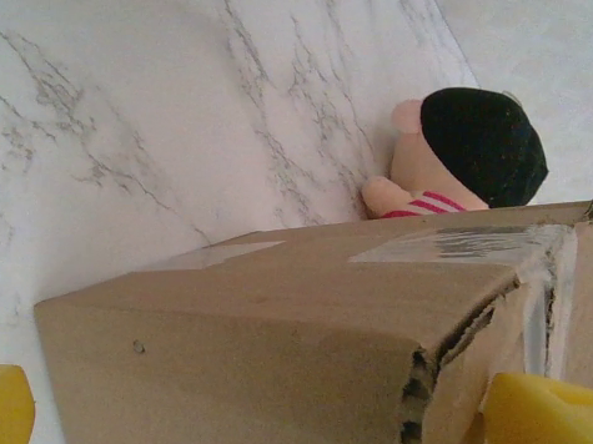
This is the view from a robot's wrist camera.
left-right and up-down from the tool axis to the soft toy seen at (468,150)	13.9 centimeters to the right, then 3.3 centimeters down
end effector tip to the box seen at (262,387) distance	0.8 centimeters
